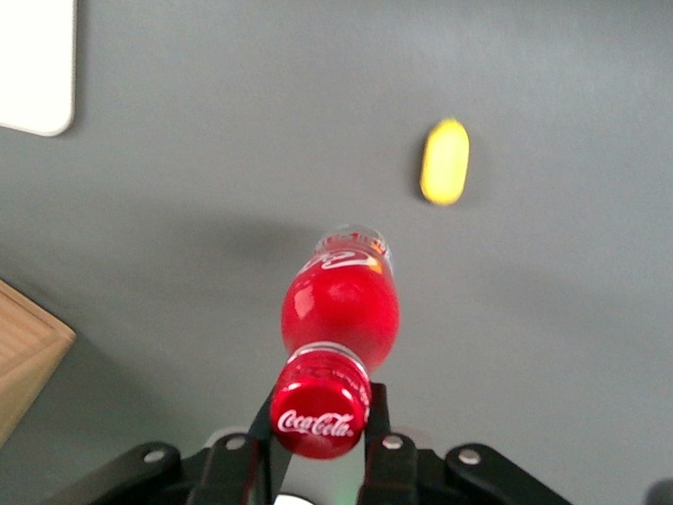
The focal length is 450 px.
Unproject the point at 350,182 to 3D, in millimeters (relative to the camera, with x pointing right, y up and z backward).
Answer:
(17, 80, -513)

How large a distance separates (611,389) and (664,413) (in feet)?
0.280

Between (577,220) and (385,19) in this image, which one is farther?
(577,220)

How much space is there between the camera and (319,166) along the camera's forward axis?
51.0 centimetres

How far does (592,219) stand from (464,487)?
500 millimetres

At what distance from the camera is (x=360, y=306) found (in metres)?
0.165

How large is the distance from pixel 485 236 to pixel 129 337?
0.476 meters

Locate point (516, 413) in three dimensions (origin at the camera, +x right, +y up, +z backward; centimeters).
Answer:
(24.4, -21.8, -58.9)

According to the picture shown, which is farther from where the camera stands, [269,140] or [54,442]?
[54,442]

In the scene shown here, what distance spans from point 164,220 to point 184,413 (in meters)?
0.276

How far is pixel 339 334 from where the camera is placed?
0.516ft

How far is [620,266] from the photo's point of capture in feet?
1.710

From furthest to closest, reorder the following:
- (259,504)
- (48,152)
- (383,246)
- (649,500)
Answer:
(649,500), (48,152), (383,246), (259,504)

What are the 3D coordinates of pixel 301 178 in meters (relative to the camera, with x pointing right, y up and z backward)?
(-0.040, 0.086, -0.516)

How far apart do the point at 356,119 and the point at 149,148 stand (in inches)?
9.51

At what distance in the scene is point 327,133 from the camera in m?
0.499

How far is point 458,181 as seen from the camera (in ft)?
1.510

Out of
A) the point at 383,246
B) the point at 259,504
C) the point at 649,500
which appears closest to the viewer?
the point at 259,504

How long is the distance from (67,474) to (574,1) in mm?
905

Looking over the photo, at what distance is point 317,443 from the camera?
116mm

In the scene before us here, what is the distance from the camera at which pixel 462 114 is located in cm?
48.3

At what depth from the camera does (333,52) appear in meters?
0.474

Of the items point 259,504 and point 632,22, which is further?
point 632,22
